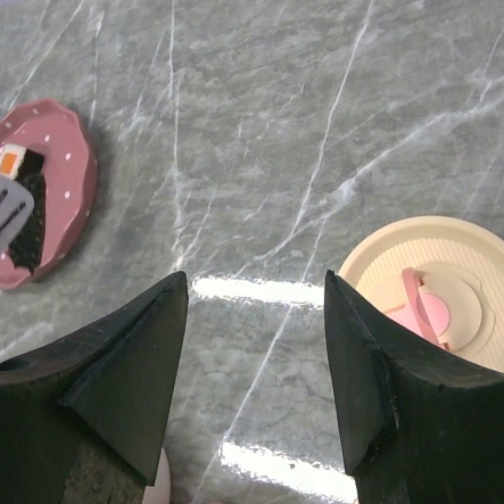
- I want to know the distance between the gripper fingertips and the pink dotted plate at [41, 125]. (in meters) Reply in plain English.
- 0.413 meters away.
